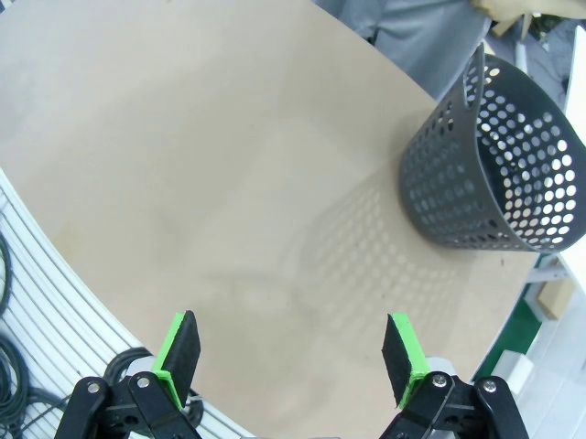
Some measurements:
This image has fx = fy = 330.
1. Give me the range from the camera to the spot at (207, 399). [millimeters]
380 millimeters
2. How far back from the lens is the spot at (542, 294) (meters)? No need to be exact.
1.19 meters
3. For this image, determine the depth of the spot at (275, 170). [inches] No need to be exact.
18 inches
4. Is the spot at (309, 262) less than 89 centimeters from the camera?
yes
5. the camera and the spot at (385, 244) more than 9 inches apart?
yes
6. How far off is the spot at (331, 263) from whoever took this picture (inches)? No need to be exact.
17 inches
